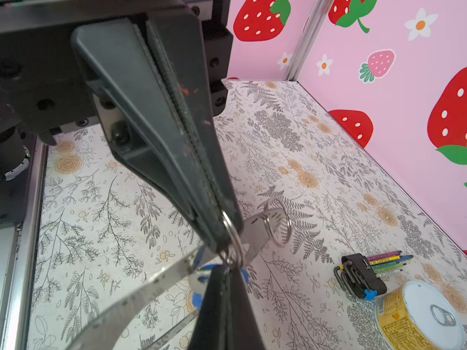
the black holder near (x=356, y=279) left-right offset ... Right by 19.7 cm
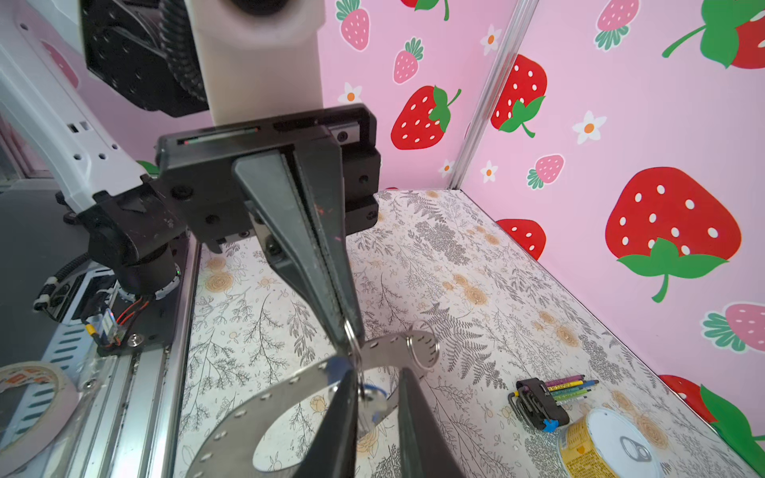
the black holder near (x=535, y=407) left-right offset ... Right by 21.0 cm
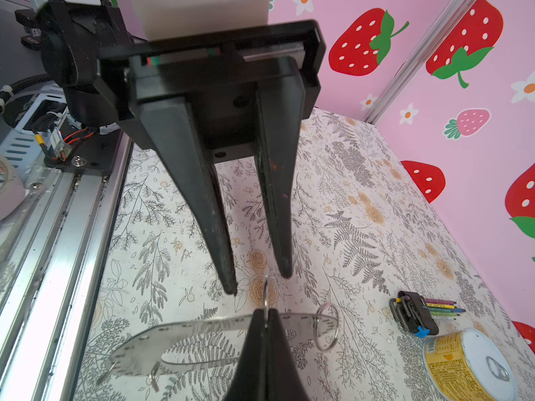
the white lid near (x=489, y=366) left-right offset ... Right by 28.3 cm
